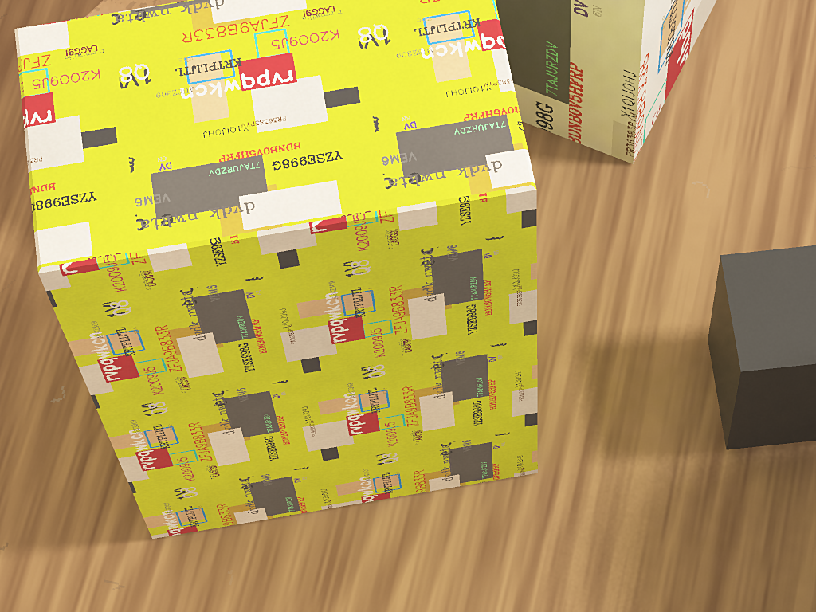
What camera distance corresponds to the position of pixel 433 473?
1.852ft

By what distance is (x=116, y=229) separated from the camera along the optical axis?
1.460 ft

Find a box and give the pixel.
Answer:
[288,248]

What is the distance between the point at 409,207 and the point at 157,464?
12.1 cm

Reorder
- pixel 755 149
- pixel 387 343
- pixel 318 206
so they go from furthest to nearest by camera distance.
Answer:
1. pixel 755 149
2. pixel 387 343
3. pixel 318 206

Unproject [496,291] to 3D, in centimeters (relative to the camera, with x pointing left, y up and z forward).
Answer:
(-1.9, 0.3, 48.1)

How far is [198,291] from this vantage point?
0.46 metres

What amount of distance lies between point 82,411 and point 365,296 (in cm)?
14.4

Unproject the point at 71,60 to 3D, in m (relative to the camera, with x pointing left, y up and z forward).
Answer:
(0.070, 0.051, 0.464)

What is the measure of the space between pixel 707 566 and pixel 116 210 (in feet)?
0.64

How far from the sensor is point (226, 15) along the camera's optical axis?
0.47 m

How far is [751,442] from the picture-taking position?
57.3cm

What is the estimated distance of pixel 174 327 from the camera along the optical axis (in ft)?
1.55

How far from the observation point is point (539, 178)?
24.25 inches

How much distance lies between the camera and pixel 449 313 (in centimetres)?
48.7

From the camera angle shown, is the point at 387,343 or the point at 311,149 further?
the point at 387,343

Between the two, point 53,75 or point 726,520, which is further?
point 726,520
